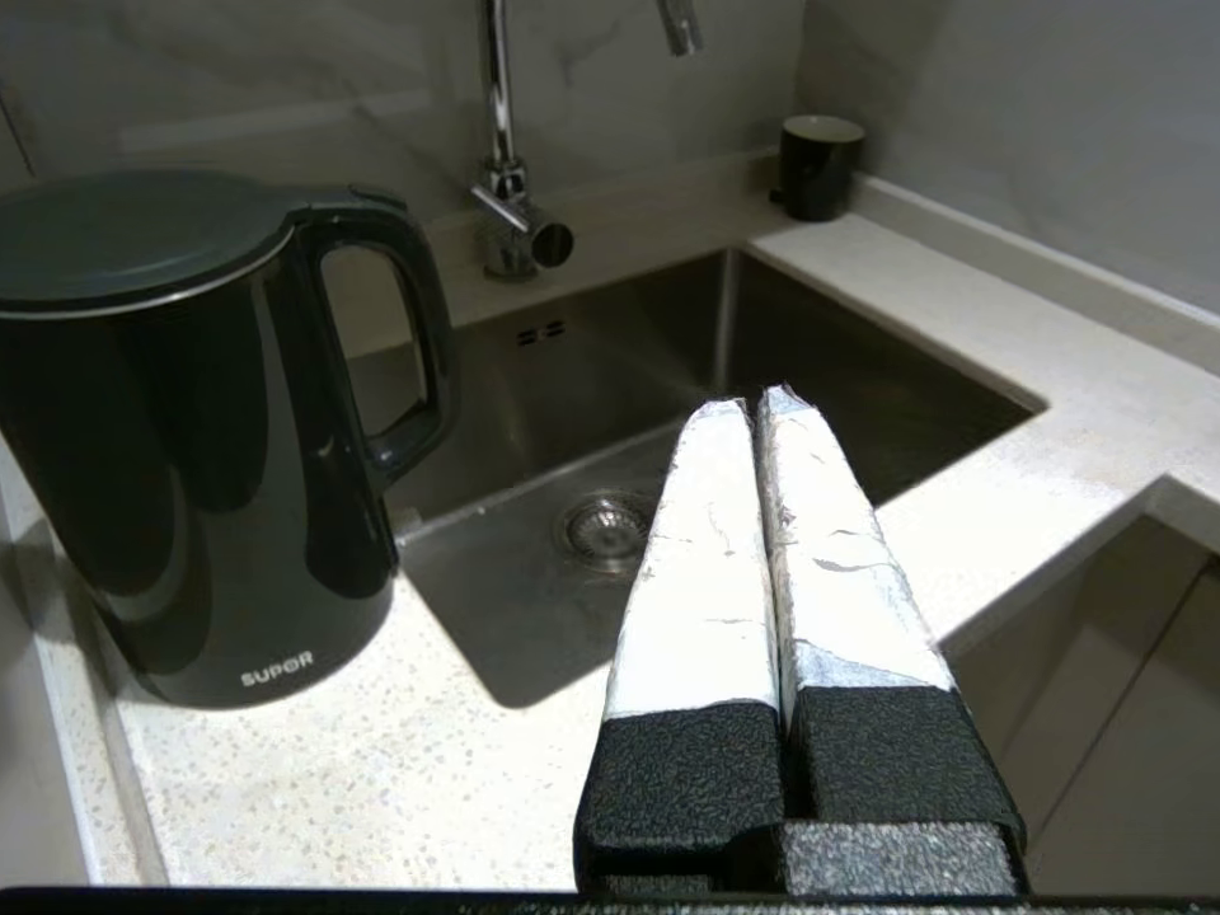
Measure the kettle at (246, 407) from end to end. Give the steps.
Actual size ≈ 24.7 cm
Edges: (87, 176), (387, 610)
Size in the image = √((387 − 87)² + (610 − 176)²) = 528 px
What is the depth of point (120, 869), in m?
0.313
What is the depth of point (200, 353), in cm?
31.0
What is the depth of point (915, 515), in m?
0.570
